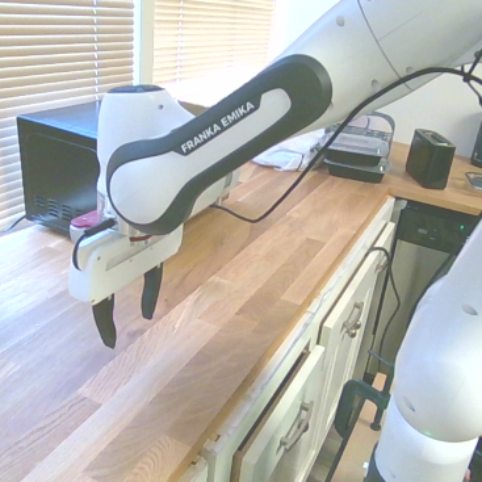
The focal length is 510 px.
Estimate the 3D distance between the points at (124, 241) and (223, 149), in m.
0.236
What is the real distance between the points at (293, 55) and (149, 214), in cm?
20.1
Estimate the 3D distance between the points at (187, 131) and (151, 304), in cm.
36.4
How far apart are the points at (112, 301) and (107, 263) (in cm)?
6.7
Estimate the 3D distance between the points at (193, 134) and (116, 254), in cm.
23.6
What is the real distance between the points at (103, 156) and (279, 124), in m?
0.253
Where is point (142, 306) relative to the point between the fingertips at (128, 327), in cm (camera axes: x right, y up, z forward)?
1.4, 2.7, 2.9
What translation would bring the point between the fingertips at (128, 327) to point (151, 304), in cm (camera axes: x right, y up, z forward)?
3.1, 3.2, 1.9
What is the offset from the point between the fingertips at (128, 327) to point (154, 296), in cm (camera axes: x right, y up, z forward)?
3.5, 4.4, 1.7
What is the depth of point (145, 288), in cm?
76.3
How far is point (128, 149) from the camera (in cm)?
50.6
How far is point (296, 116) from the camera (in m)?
0.449
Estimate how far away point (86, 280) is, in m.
0.606
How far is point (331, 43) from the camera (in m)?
0.446
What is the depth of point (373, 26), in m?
0.435
